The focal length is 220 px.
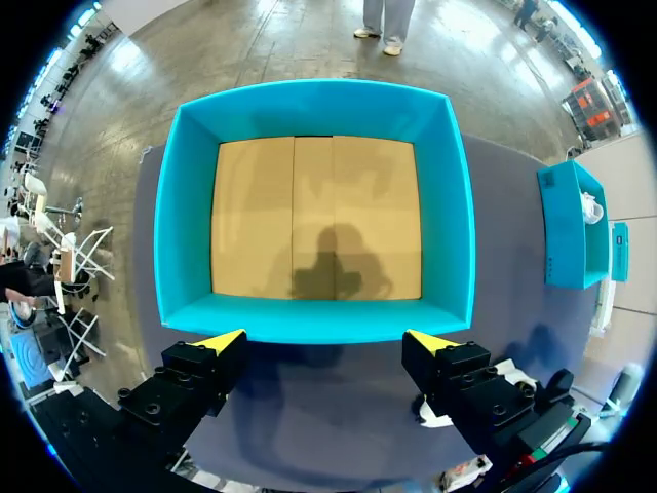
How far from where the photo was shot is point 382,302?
1.062 feet

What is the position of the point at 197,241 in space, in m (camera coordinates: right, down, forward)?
(-0.201, -0.015, 0.296)

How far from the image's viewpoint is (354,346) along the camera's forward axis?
0.34 m

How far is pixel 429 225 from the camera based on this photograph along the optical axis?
0.31 metres

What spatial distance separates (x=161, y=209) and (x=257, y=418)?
43.0 cm

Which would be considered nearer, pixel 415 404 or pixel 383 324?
pixel 383 324

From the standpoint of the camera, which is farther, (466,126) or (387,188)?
(466,126)

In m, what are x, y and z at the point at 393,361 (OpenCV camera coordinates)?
(0.121, 0.197, 0.344)

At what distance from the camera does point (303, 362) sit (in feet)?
1.12

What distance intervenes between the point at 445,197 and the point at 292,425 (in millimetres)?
501

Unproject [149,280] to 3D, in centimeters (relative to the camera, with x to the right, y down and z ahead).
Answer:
(-37.1, 6.1, 34.0)

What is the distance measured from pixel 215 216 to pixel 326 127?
0.781 ft

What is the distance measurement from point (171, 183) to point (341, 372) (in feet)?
1.30

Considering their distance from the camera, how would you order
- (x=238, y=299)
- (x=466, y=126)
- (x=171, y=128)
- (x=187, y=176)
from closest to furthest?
(x=171, y=128) → (x=187, y=176) → (x=238, y=299) → (x=466, y=126)

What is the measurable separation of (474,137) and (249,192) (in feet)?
1.57

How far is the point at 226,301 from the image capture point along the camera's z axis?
301 millimetres

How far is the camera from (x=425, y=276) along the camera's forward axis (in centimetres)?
32.6

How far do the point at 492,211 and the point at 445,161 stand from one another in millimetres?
212

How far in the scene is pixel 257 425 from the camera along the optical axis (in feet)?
1.12

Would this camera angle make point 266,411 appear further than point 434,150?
Yes

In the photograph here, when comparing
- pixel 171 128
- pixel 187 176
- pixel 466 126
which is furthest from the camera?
pixel 466 126

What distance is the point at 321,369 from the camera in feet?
1.12

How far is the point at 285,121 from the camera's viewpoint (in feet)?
0.95
